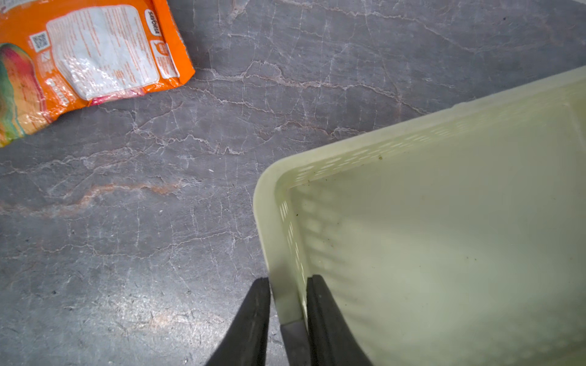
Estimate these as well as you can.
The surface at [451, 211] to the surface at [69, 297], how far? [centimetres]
Approximately 32.2 centimetres
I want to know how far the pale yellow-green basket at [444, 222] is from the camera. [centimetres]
Approximately 17.4 centimetres
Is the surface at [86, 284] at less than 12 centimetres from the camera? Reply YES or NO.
NO
